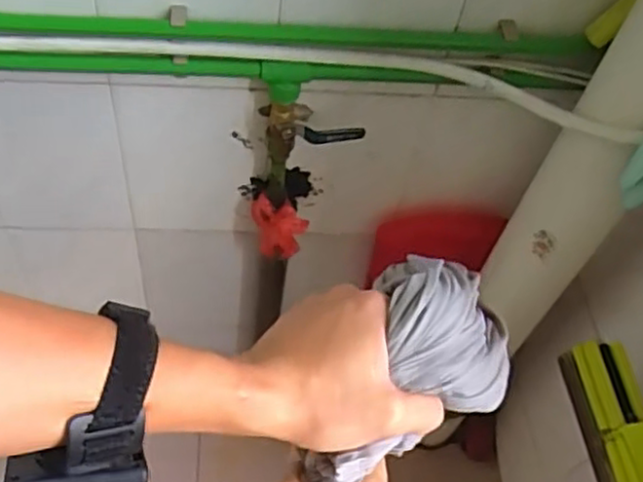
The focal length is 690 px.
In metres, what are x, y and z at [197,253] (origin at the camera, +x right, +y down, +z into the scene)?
(-0.200, 0.020, 1.097)

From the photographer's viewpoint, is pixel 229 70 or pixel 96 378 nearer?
pixel 96 378

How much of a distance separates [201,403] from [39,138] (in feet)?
2.18

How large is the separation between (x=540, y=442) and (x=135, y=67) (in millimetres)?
997

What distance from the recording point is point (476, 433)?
142.7 cm

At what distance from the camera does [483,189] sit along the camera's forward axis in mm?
979

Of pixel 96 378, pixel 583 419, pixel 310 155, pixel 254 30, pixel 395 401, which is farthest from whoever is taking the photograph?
pixel 310 155

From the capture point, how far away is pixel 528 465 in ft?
4.40

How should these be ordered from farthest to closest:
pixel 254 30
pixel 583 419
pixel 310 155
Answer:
1. pixel 310 155
2. pixel 583 419
3. pixel 254 30

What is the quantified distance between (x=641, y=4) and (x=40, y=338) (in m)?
0.64

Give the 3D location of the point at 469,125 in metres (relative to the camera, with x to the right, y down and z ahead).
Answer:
(0.187, -0.148, 0.893)

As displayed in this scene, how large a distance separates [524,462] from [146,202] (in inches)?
34.05

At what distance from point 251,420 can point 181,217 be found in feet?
2.37

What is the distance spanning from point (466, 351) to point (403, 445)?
0.07 m

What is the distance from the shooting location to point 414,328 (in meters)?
0.38

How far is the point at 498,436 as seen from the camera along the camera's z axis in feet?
4.59

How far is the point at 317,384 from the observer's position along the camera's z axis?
1.218 ft

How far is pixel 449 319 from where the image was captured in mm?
388

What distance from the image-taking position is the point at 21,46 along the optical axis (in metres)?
0.72

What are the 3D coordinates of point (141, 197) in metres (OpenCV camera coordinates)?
(-0.265, -0.065, 0.999)

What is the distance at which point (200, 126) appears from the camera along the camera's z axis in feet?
2.89

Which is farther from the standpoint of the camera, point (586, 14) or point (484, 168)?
point (484, 168)

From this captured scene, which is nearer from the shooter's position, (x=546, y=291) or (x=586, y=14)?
(x=586, y=14)
